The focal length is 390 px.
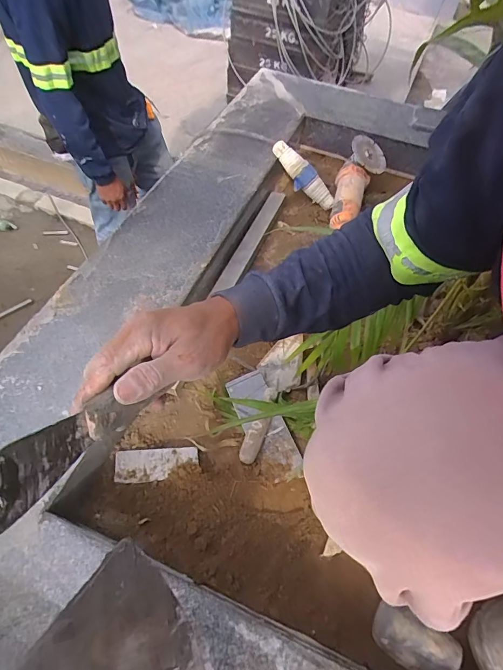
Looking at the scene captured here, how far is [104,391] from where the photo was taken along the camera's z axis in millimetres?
275

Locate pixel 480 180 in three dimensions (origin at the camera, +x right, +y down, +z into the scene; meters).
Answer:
(0.140, -0.094, 0.236)

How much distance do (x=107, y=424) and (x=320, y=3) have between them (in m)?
2.56

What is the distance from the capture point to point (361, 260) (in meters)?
0.37

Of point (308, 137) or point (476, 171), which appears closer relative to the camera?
point (476, 171)

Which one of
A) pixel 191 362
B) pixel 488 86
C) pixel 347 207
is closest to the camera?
pixel 488 86

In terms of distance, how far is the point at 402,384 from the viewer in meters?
0.21

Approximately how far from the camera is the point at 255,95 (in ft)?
3.71

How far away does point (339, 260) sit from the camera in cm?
36.9

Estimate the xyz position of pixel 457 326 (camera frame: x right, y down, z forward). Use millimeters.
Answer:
(332, -14, 622)

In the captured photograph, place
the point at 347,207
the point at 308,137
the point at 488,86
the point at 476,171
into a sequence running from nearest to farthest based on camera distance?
1. the point at 488,86
2. the point at 476,171
3. the point at 347,207
4. the point at 308,137

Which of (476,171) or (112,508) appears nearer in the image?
(476,171)

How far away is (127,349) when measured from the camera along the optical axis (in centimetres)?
28.0

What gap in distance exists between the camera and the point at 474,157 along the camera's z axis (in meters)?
0.23

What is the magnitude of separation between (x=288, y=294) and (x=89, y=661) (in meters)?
0.28

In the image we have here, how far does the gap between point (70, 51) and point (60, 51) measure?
48 mm

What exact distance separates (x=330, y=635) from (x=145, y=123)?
163.1 cm

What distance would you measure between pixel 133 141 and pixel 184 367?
1.41 m

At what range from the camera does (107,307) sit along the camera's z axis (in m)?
0.69

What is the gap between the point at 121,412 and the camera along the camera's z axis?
0.27 meters

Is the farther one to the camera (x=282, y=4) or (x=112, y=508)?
(x=282, y=4)

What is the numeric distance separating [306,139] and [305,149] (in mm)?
26

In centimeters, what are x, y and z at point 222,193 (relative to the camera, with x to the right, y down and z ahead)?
(-6.5, -31.9, 87.5)
